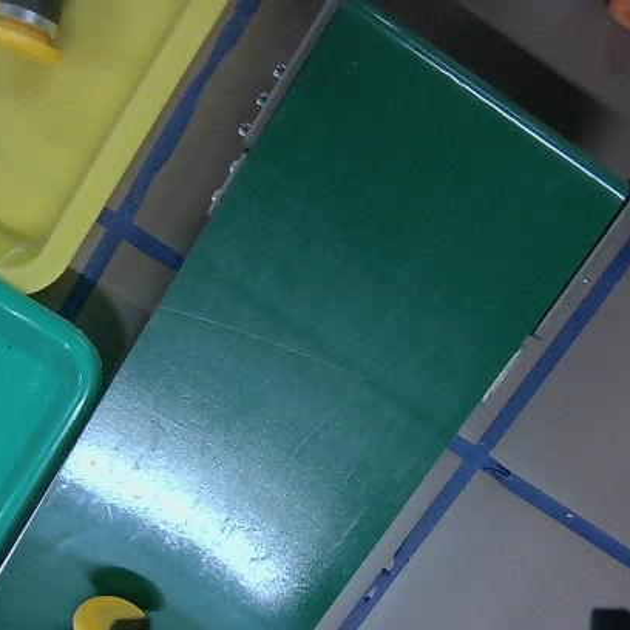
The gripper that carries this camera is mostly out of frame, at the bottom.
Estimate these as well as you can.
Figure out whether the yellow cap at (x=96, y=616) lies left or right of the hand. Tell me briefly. My answer: left.
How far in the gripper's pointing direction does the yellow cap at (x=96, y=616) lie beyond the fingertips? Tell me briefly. 0.183 m along the approach axis.
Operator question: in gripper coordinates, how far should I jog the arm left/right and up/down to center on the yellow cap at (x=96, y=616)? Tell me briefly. Move 0.119 m left and 0.084 m down.
